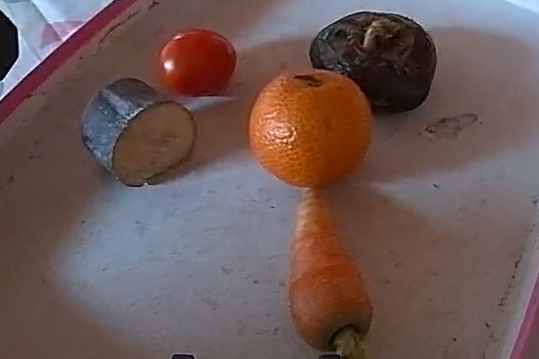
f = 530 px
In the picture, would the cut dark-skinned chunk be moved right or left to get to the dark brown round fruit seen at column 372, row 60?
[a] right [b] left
[a]
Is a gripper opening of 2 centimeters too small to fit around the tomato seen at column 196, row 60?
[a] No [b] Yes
[b]
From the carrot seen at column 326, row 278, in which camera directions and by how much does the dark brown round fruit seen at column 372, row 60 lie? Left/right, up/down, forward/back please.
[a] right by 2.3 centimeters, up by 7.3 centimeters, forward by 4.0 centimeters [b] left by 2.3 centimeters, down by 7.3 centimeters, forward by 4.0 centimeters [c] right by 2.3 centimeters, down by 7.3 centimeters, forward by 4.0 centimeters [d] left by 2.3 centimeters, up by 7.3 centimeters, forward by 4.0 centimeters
[a]
